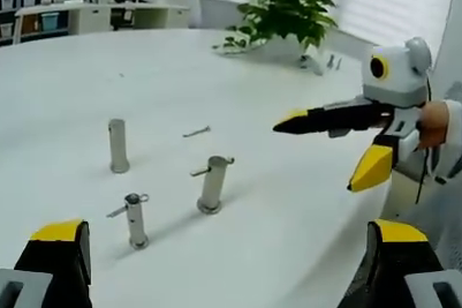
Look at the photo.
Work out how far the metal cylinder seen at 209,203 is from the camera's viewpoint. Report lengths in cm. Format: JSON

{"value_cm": 24.8}

